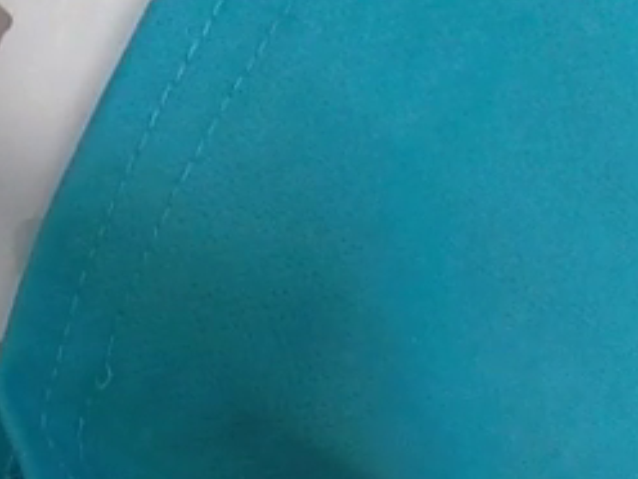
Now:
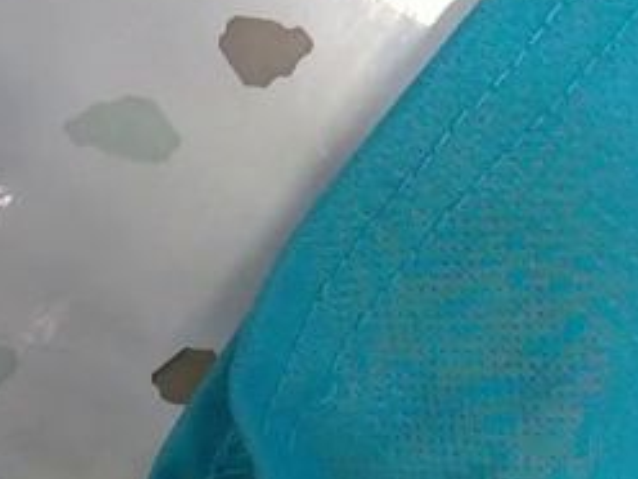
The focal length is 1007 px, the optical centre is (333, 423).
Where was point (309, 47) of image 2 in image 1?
[9, 23]
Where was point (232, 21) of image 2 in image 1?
out of view
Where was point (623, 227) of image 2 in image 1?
[346, 158]
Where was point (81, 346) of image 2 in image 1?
out of view
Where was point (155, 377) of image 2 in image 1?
out of view
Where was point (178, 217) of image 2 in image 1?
out of view
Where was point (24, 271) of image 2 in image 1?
out of view
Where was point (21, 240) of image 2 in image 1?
out of view
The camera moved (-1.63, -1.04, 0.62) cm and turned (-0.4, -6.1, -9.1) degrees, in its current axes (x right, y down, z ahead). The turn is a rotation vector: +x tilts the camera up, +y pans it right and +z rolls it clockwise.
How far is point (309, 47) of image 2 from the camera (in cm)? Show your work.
Same point in image 1: (9, 23)
Lens distortion: small
Corrected for the turn = (9, 23) rotated by (0.4, 6.1, 9.1) degrees = (188, -12)
Disparity in x = 188 − 309 = -121 px
Pixels from centre = 188 − 333 = -145 px
Depth = (focal length × move right − pixels from centre × move ahead) / disparity = (1007 × (-1.63) − (-145) × 0.62) / (-121) = (-1641.41 − (-89.9)) / (-121) = -1551.51 / (-121) = 12.8 cm
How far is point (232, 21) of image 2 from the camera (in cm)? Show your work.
Same point in image 1: out of view, so can't triangulate
Depth by eye ≈ 12.3 cm
